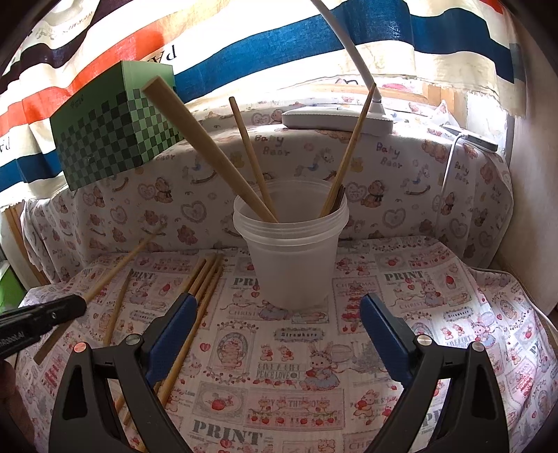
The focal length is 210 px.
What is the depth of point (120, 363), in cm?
4.9
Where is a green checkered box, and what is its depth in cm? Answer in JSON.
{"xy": [132, 131], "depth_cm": 17.3}
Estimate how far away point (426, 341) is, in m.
0.063
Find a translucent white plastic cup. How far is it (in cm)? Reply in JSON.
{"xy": [293, 253], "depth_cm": 15.4}
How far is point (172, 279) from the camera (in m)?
0.252
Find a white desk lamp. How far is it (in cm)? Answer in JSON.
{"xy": [334, 118], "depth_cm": 20.0}
